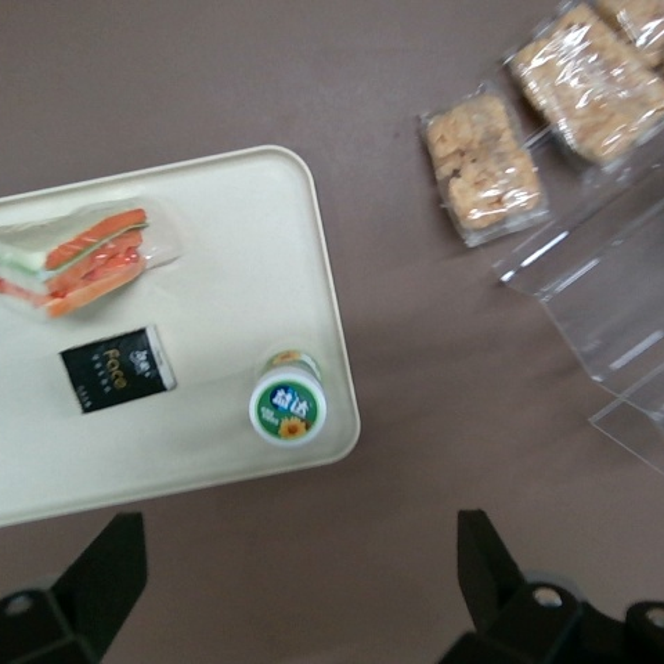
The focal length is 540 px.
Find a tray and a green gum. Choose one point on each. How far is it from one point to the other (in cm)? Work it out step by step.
Tray: pixel (238, 249), depth: about 43.4 cm
Green gum: pixel (288, 404), depth: about 37.3 cm
Gap in the image plane: about 12.7 cm
Depth gap = 43.4 - 37.3 = 6.1 cm
Distance = sqrt(gap in the image plane^2 + depth gap^2) = sqrt(12.7^2 + 6.1^2) = 14.1 cm
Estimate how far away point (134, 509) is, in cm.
47.4
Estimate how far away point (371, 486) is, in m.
0.478
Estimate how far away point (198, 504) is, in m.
0.475
